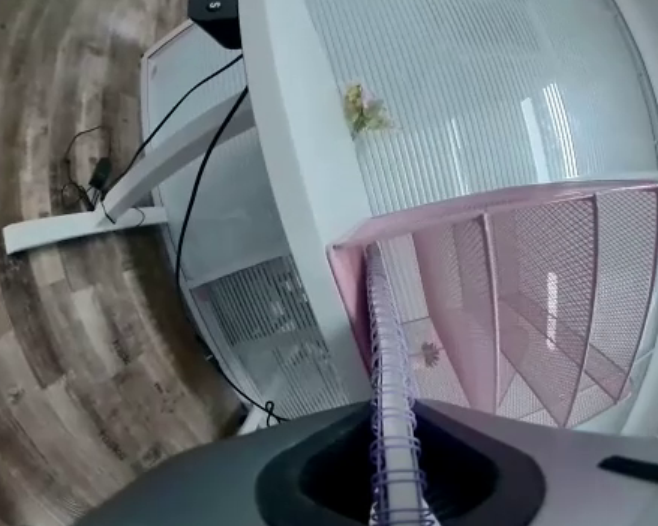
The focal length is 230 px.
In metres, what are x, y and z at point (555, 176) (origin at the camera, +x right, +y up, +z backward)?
(0.764, 0.337, -0.523)

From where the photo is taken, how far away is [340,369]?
0.440 ft

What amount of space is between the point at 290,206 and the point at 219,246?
0.791 meters

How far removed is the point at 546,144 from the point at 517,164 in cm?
15.5

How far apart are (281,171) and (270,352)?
87.1 cm

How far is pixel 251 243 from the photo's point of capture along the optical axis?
78.3cm

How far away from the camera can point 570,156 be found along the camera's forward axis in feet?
1.609

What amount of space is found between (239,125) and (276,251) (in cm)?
41.3

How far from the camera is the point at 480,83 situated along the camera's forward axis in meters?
0.540

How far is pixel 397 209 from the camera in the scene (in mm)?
678

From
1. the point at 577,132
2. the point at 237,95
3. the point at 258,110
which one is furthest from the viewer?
the point at 577,132

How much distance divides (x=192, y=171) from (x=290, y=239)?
877 mm

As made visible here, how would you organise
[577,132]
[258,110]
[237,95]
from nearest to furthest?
[258,110] → [237,95] → [577,132]

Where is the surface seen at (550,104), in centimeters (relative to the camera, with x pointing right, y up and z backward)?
(73.8, 61.3, -47.7)

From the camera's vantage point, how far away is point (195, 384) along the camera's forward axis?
2.549ft

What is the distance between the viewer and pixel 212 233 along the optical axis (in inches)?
31.92

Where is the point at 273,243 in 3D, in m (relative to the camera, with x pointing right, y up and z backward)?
(-0.183, 0.064, -0.763)

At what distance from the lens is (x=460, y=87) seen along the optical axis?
22.10 inches

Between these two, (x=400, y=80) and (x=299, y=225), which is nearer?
(x=299, y=225)

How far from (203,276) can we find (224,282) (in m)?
0.096

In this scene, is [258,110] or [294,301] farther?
[294,301]

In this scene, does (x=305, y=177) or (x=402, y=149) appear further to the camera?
(x=402, y=149)

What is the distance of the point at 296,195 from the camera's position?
0.377ft
